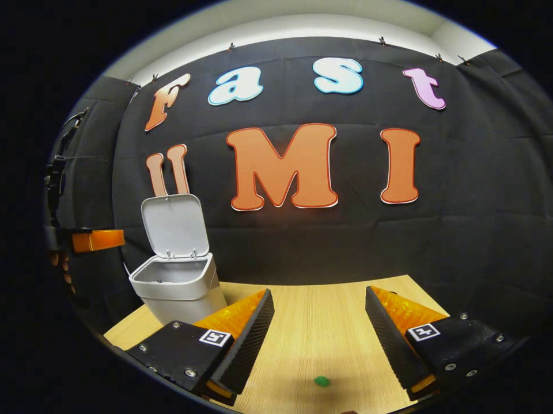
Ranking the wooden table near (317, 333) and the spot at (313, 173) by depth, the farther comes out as the spot at (313, 173).
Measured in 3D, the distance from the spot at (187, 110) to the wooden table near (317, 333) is 0.986 m.
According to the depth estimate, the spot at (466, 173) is 0.436 m from the camera.
